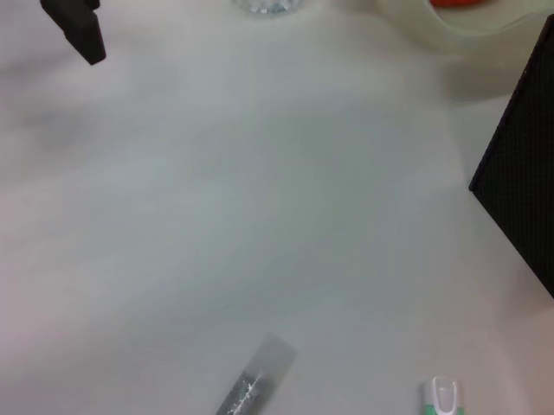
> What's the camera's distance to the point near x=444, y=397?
22.0 centimeters.
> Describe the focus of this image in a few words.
Somewhat soft and slightly blurry.
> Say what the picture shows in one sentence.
The picture shows a pale, mostly bare surface with a few partly visible objects around its edges, including a dark textured one on the right and a pale container at the top right.
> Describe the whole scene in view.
A mostly empty, pale, smooth surface fills the view, with several objects cut off by the edges of the frame. A black textured panel-like object is at the right, below a pale bowl-like container with something red or orange in it, and a black piece and a clear, shiny item also show along the top. At the bottom are a narrow, partly transparent item and a small white and green object.
